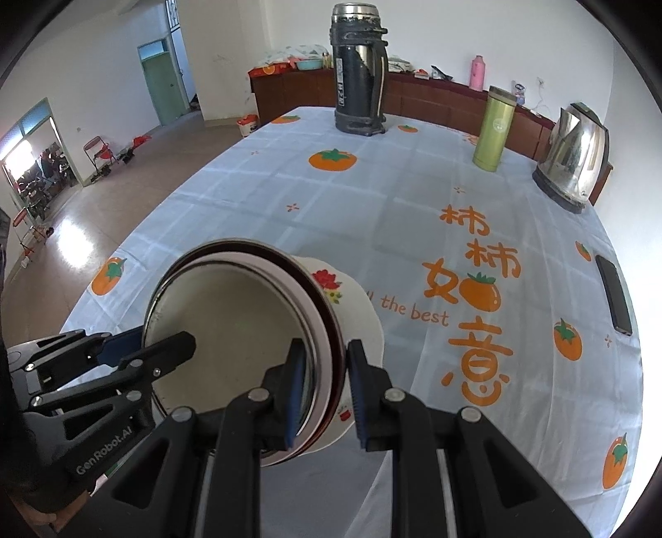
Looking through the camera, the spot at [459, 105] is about 1.43 meters away.
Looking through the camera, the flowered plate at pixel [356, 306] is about 0.20 meters away.
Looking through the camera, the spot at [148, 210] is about 1.91 meters away.
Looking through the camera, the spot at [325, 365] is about 0.11 meters away.
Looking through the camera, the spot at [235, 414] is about 0.07 meters away.
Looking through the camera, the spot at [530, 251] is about 0.28 meters away.
